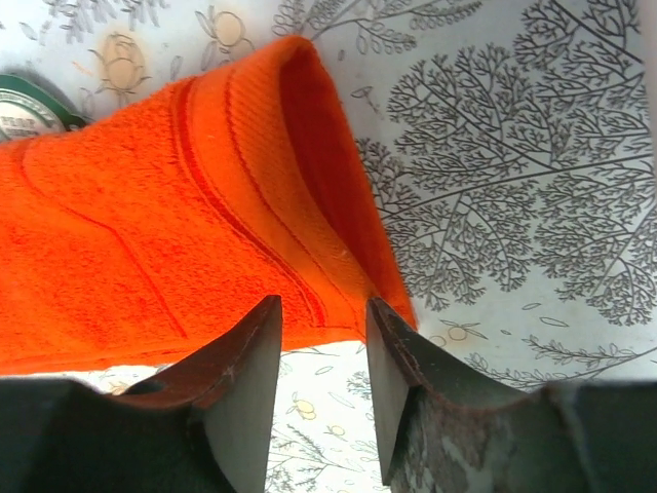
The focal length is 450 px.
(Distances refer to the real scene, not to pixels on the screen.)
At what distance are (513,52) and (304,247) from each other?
79 mm

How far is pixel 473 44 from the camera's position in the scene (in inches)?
4.67

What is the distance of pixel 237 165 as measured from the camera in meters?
0.12

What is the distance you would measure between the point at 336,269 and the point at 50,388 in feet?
0.38

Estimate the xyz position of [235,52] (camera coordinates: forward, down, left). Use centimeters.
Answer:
(14.0, -6.1, 2.9)

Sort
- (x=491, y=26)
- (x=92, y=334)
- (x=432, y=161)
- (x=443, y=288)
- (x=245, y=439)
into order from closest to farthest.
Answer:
1. (x=245, y=439)
2. (x=491, y=26)
3. (x=432, y=161)
4. (x=443, y=288)
5. (x=92, y=334)

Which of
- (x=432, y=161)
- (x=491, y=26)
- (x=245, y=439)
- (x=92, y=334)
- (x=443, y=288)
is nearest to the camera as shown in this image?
(x=245, y=439)

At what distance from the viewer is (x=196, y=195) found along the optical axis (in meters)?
0.14

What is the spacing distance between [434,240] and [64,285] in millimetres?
172

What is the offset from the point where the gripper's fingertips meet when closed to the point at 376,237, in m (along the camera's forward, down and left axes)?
(0.001, -0.022, -0.018)

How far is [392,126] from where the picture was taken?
136mm

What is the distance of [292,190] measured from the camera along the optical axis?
0.418ft

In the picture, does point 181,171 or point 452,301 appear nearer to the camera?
point 181,171

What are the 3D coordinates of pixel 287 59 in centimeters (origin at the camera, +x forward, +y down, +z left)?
(11.5, -4.8, 1.0)

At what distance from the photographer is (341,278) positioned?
0.15m

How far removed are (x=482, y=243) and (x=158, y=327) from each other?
0.15 meters

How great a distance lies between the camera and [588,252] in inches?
5.37

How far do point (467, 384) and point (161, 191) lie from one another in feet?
0.35

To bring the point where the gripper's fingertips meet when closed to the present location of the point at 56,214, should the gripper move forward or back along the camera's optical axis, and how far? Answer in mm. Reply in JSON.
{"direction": "forward", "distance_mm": 21}

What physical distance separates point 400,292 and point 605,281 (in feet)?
0.21

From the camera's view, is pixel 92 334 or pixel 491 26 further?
pixel 92 334

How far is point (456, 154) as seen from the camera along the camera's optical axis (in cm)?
13.5

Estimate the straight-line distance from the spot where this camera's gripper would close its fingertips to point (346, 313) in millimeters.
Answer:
17

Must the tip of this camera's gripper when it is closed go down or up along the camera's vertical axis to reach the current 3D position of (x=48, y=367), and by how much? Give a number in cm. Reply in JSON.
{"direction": "down", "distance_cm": 5.2}

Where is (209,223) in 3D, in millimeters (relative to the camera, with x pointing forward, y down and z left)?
(143, -7, 38)

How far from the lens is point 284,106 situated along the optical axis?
120mm

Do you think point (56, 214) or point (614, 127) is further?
point (56, 214)
